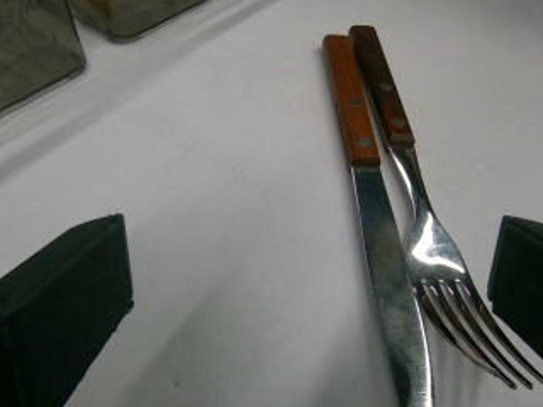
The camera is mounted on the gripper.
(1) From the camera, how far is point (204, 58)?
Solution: 20 cm
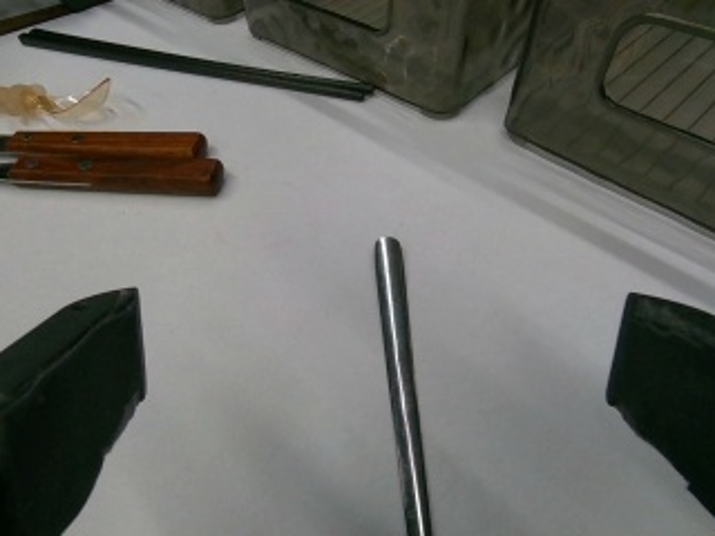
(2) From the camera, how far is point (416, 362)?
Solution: 15 cm
